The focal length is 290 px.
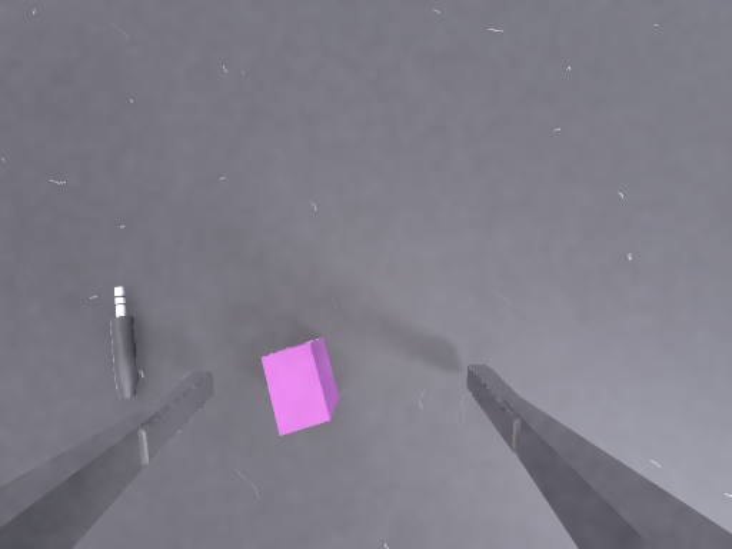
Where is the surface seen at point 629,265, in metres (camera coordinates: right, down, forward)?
(0.119, -0.004, 0.130)

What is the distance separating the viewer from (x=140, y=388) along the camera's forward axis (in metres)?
0.126

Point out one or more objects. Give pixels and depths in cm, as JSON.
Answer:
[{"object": "block", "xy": [300, 386], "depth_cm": 9.8}, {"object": "plug", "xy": [123, 348], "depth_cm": 12.2}]

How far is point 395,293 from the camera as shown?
130 mm

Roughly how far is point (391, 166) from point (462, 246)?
0.169ft

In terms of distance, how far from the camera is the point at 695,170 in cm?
13.6

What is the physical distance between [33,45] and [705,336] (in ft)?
1.174

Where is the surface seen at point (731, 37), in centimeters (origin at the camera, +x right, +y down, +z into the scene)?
(18.5, -12.0, 14.6)

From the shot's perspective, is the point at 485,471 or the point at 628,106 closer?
the point at 485,471

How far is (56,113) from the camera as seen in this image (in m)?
0.147

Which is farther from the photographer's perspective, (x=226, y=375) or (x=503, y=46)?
(x=503, y=46)

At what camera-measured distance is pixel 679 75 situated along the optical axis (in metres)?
0.143

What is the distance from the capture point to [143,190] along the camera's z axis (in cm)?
13.9

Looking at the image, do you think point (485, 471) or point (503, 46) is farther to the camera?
point (503, 46)

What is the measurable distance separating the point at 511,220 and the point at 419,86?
82 mm

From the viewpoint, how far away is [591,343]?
12.5 cm

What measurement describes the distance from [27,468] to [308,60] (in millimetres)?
225

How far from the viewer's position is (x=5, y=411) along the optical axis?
0.126 m
